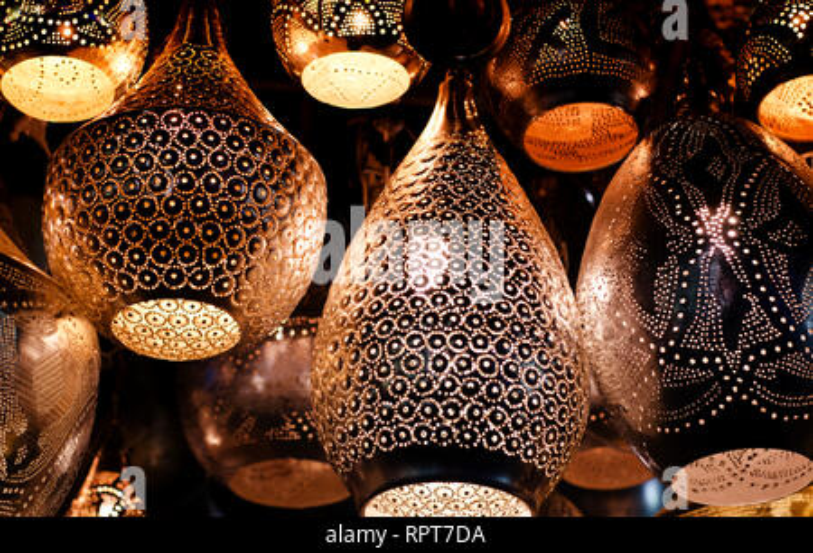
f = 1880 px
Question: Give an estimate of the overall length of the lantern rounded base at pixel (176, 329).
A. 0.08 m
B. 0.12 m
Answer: B

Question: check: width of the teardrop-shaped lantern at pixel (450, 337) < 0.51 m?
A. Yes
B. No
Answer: A

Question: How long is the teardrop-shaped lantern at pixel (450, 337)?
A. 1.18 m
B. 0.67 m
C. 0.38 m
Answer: C

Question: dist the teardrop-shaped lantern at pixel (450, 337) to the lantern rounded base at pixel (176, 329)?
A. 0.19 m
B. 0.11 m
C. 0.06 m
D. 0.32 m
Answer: D

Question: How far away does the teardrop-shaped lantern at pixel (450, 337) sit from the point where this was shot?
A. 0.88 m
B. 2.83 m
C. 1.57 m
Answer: C

